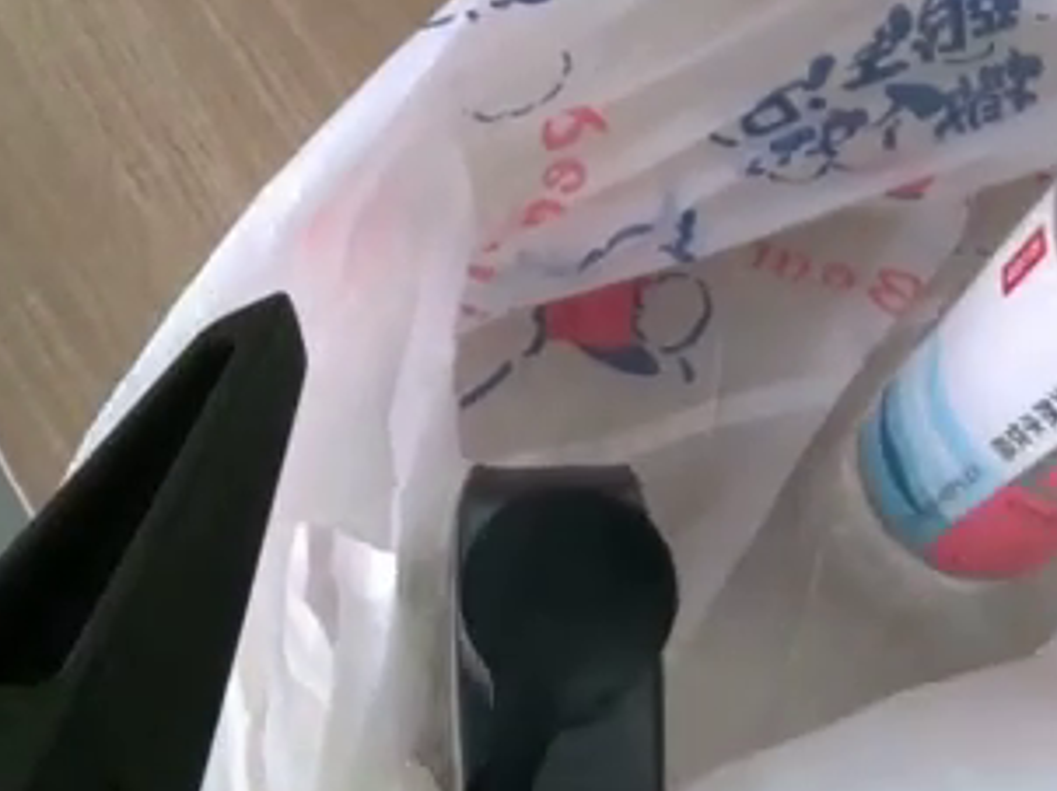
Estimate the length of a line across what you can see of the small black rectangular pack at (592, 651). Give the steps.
Real span: about 2.8 cm
Endpoints: (461, 655), (664, 650)
Apparent span = sqrt((664 - 461)^2 + (655 - 650)^2) = 203 px
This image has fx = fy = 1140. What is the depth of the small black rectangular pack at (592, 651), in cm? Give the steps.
Depth = focal length * real span / apparent span = 1140 * 2.8 / 203 = 15.7 cm
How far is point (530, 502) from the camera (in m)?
0.17
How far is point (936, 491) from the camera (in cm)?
23.7
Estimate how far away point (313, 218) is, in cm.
21.7
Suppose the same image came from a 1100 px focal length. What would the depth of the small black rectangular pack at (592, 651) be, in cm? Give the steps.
Depth = focal length * real span / apparent span = 1100 * 2.8 / 203 = 15.2 cm
